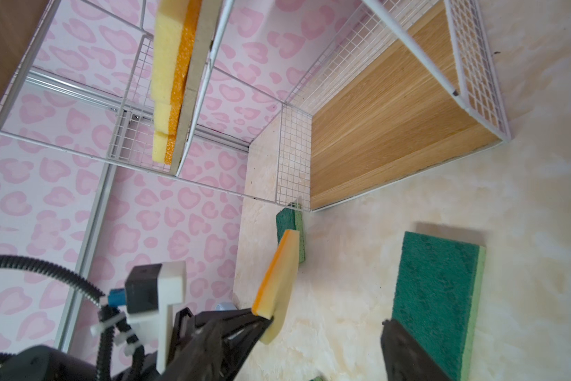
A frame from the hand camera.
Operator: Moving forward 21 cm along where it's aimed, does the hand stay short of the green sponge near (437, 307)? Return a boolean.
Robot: false
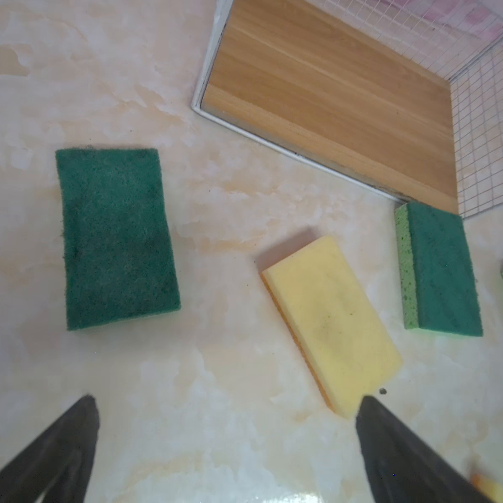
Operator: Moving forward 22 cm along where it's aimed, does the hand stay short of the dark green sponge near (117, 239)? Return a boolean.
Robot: false
